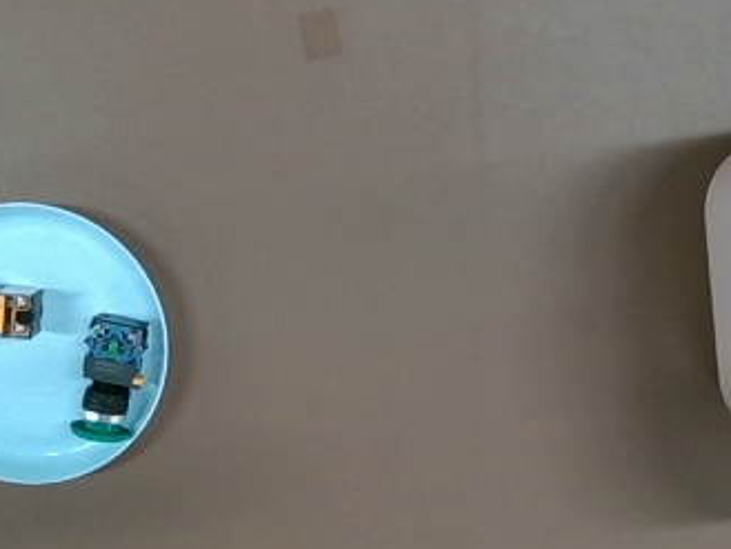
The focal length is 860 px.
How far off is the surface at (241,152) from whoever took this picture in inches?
21.8
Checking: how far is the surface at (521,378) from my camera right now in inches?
22.7
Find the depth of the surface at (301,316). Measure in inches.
22.3
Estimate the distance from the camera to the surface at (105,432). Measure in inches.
21.2
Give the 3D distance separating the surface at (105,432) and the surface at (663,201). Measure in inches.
15.3
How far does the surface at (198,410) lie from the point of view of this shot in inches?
22.4
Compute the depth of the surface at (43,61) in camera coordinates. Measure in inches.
21.4
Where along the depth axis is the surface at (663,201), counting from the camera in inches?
22.3
